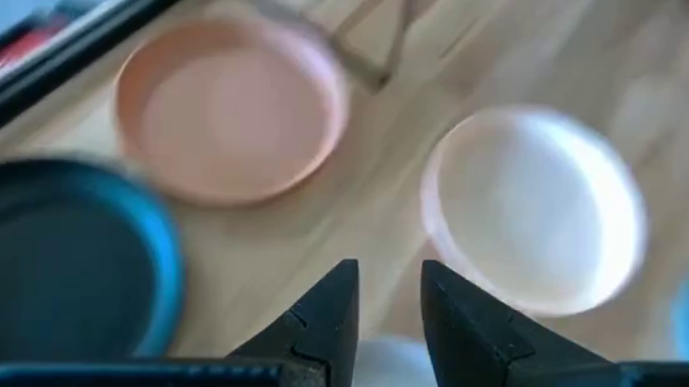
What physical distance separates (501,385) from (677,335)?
0.376 m

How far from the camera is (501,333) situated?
65 mm

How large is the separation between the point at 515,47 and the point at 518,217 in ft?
0.654

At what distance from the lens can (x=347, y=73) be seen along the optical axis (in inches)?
15.43

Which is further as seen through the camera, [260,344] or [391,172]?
[391,172]

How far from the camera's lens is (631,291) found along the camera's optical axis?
336 millimetres

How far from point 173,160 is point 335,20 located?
0.213 m

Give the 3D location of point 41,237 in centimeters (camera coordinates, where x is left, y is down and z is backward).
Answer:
(21.7, 3.2, -29.6)

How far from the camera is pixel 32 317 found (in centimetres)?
27.4

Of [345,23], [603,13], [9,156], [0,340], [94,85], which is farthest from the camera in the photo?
[603,13]

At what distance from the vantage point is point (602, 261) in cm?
33.9

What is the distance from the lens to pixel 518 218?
351 millimetres

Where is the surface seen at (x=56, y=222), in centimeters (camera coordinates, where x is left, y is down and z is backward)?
(21.0, 2.1, -30.1)

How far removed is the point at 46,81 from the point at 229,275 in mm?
220

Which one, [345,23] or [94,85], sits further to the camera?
[345,23]

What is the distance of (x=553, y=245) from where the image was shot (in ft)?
1.130

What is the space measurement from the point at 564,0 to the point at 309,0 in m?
0.301

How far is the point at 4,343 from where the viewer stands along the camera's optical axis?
26.5 cm

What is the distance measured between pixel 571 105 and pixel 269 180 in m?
0.314

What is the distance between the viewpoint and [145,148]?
330mm

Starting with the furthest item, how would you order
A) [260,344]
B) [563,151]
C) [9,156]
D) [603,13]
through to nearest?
[603,13]
[563,151]
[9,156]
[260,344]

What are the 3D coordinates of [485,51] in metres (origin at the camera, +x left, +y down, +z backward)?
(-0.148, -0.149, -0.427)

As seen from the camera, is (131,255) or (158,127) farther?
(158,127)
